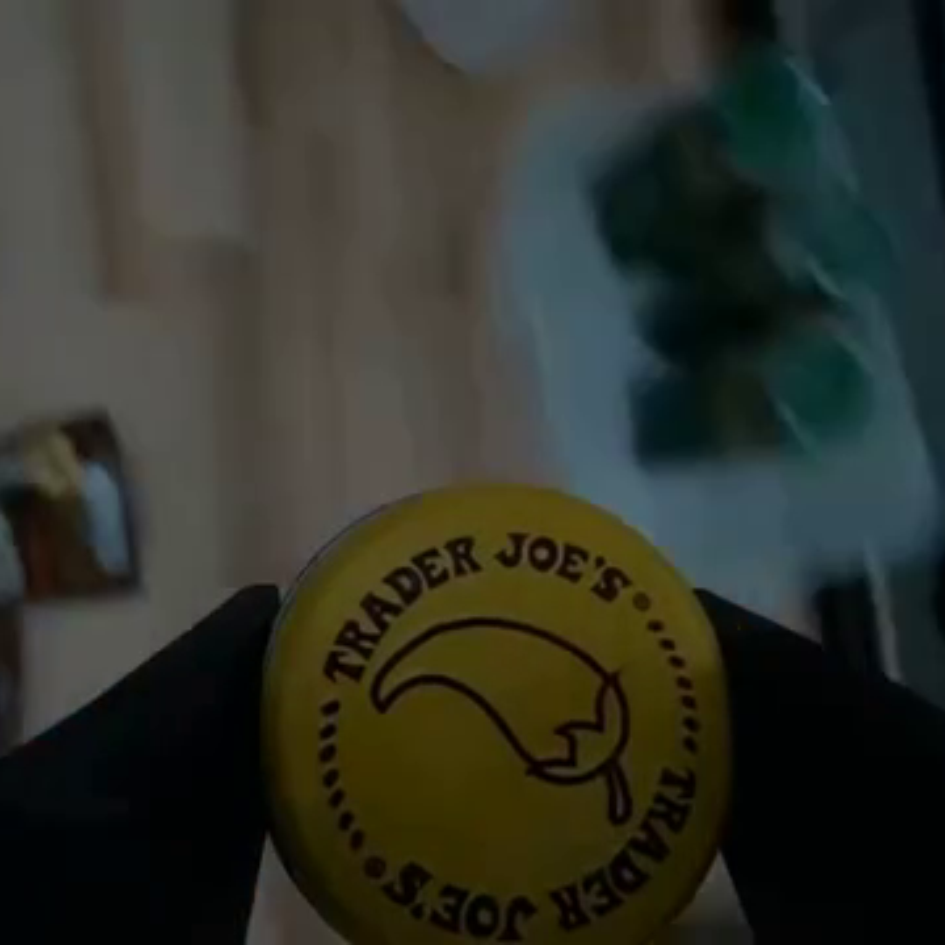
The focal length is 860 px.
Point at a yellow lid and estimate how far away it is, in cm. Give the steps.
Position in the image: (497, 699)
Edge pixels: (263, 715), (725, 715)
Span in the image = 725 − 263 = 462 px
Physical span ≈ 4.4 cm
Distance = focal length × physical span / span in the image = 860 × 4.4 / 462 = 8.2 cm
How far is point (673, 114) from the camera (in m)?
0.33
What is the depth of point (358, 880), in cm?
7.3
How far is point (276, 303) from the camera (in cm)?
37.2
